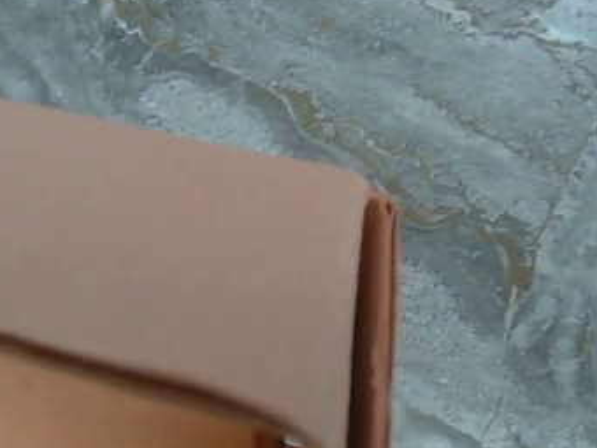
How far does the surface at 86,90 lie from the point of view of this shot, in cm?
27 centimetres from the camera.
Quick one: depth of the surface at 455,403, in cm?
It's about 25 centimetres away.
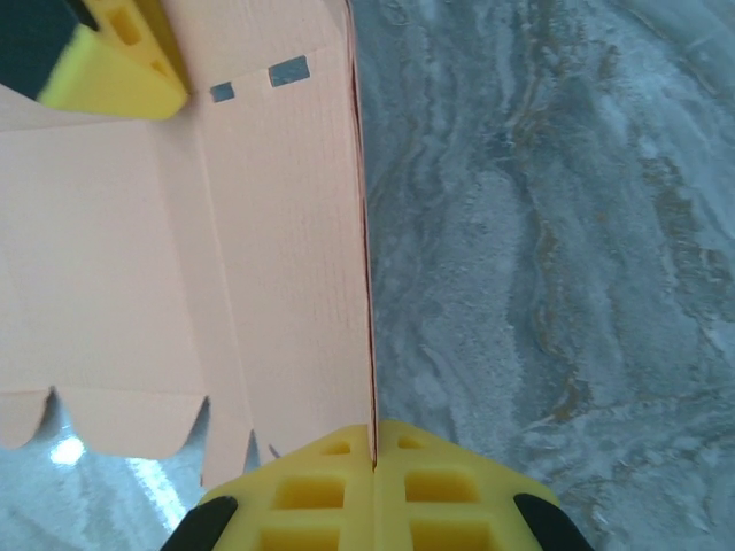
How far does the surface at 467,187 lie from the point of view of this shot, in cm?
30 centimetres from the camera.
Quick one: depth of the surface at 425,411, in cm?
It's about 27 centimetres away.
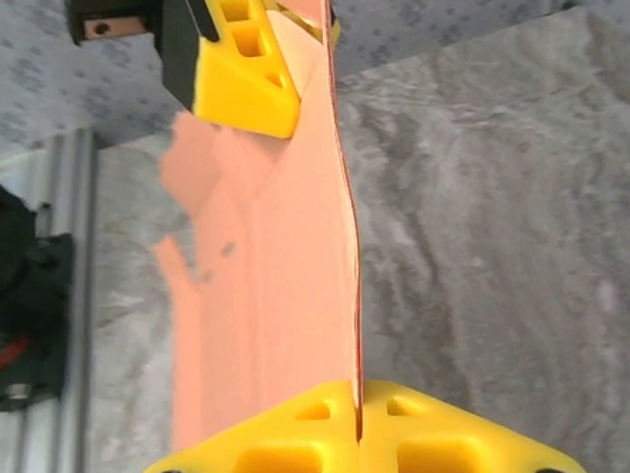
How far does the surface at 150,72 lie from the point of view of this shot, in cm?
76 centimetres from the camera.
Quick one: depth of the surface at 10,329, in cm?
It's about 54 centimetres away.
